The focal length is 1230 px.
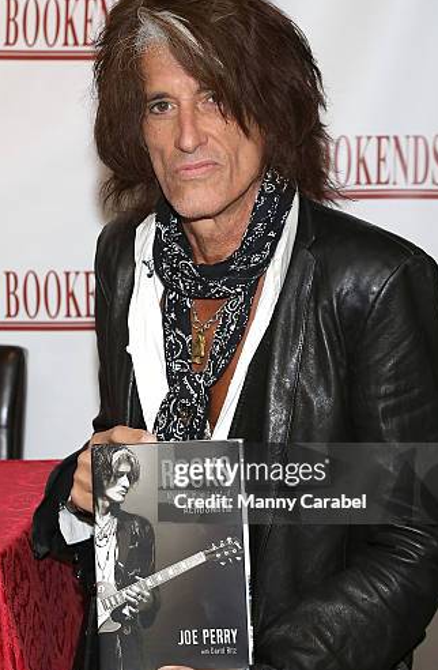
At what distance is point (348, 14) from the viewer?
303 cm

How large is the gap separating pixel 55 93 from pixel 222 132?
5.08 feet

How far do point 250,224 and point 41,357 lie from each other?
5.35ft

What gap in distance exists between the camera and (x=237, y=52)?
1.67m

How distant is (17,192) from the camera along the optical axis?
10.5 feet

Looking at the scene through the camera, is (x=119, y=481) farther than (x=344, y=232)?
No

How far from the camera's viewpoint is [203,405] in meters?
1.68

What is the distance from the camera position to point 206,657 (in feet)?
4.61

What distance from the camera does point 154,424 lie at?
1.70 m

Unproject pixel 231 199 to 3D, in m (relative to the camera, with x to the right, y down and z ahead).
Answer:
(0.02, -0.19, 1.74)

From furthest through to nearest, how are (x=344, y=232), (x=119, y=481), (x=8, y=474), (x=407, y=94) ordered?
1. (x=407, y=94)
2. (x=8, y=474)
3. (x=344, y=232)
4. (x=119, y=481)

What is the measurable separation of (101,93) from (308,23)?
1.31 meters

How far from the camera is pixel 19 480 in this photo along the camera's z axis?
6.95 feet

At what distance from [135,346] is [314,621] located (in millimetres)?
490

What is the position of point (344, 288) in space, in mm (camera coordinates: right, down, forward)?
(163, -61, 1587)

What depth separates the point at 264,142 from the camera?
5.79 ft

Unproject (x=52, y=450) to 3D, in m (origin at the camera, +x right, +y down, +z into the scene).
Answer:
(-0.45, 0.31, 3.29)

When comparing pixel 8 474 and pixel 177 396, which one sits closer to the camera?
pixel 177 396

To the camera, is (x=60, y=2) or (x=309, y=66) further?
(x=60, y=2)

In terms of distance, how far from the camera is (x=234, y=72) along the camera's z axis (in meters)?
1.67

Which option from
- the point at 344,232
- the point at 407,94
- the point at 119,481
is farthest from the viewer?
the point at 407,94

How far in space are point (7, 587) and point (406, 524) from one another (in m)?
0.54

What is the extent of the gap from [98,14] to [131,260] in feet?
4.72
